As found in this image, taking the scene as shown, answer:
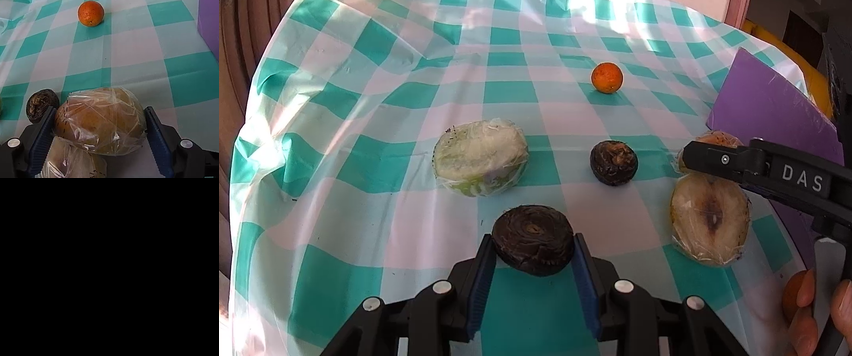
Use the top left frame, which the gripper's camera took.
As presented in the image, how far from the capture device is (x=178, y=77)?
153 millimetres

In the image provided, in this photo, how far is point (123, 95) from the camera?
10.4 centimetres

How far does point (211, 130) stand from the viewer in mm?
118

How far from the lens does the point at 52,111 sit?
4.16 inches

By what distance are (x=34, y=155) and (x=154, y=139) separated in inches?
2.55

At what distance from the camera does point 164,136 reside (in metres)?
0.086

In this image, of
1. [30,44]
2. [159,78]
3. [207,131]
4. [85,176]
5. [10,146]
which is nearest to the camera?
[10,146]

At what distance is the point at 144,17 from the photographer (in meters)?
0.214

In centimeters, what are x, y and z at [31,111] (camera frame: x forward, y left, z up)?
(15.4, 7.5, -2.4)

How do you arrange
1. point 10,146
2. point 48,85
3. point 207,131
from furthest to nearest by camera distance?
point 48,85, point 207,131, point 10,146

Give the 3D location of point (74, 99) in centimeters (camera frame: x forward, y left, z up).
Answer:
(9.9, 2.1, -0.6)

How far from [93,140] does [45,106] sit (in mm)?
90

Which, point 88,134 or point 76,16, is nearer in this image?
point 88,134

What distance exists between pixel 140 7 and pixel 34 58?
179 mm

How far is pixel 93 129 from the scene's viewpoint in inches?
3.39

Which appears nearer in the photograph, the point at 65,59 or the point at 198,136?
the point at 198,136

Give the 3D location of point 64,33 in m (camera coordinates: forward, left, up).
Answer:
(0.247, 0.070, 0.085)

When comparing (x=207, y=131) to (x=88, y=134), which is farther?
(x=207, y=131)

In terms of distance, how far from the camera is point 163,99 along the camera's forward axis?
14.7 cm

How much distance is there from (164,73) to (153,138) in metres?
0.083

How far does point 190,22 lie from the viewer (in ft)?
0.610

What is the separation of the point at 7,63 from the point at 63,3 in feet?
0.570

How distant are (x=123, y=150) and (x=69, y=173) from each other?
0.142ft
